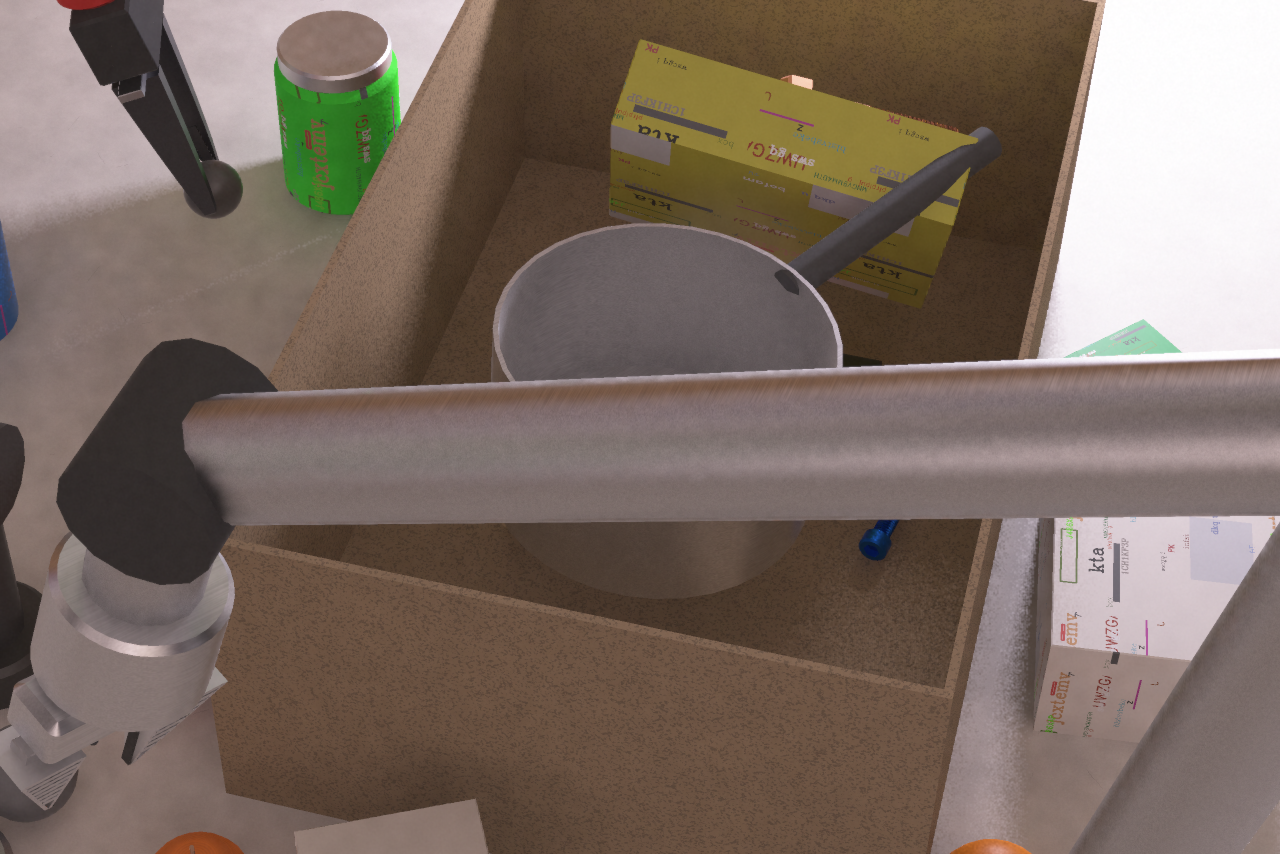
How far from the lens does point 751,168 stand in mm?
1554

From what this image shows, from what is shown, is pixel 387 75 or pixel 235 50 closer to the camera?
pixel 387 75

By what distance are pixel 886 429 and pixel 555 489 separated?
0.124m

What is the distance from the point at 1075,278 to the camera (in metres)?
1.795

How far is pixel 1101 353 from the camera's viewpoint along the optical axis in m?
1.700

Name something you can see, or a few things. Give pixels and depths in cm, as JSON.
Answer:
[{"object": "box", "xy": [774, 165], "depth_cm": 155.1}]

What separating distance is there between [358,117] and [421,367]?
193 millimetres

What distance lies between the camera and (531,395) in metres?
0.859

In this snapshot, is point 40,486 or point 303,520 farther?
point 40,486

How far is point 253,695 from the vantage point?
1.394 meters

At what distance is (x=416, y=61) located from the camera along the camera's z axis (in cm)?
195.5

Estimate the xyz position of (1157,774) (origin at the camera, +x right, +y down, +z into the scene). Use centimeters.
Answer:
(17.0, 11.4, 83.9)

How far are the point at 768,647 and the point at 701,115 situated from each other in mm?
327

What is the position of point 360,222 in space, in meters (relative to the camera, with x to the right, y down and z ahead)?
(-0.164, -0.120, 1.492)

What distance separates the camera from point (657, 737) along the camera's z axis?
132.8 cm

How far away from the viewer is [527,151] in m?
1.867

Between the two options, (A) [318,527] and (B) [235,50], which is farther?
(B) [235,50]

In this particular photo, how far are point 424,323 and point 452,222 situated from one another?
73 mm
